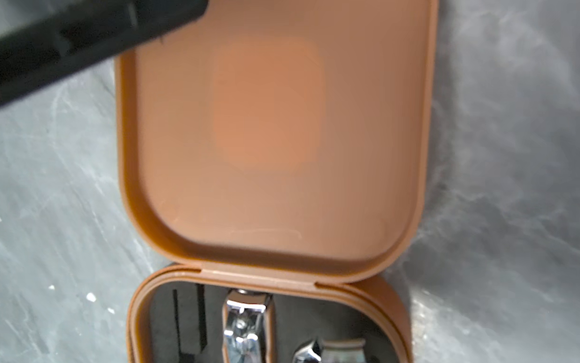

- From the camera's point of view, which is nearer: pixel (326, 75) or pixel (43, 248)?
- Pixel (326, 75)
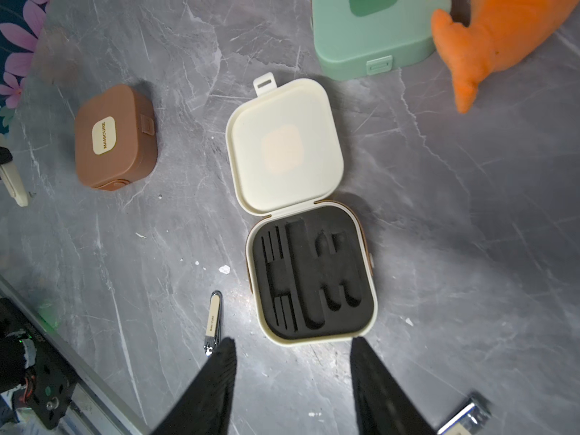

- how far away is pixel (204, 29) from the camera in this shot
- 28.4 cm
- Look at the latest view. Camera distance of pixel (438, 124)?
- 20.5 cm
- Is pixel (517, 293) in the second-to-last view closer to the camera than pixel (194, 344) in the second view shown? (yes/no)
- Yes
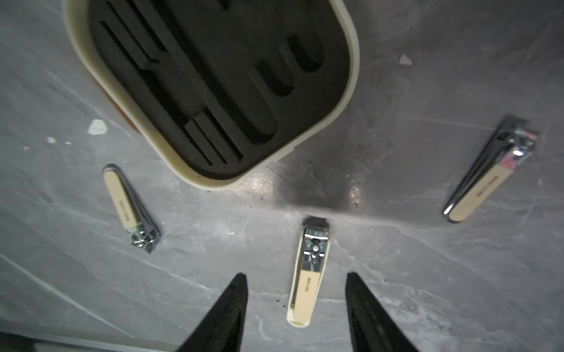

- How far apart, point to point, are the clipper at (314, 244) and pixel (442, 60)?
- 11.1 cm
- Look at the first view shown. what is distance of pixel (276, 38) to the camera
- 10.9 cm
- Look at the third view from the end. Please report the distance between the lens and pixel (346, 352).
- 8.9 cm
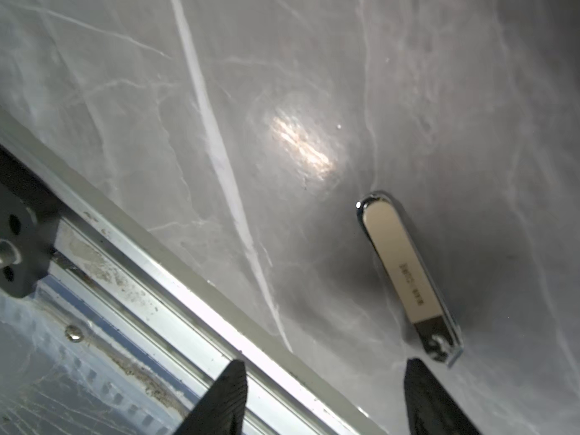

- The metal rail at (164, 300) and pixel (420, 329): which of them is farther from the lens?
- The metal rail at (164, 300)
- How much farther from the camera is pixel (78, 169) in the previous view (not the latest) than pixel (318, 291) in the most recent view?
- 2.8 cm
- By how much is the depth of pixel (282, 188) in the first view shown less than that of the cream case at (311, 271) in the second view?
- 10.6 cm
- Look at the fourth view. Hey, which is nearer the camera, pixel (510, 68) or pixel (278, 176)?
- Pixel (510, 68)
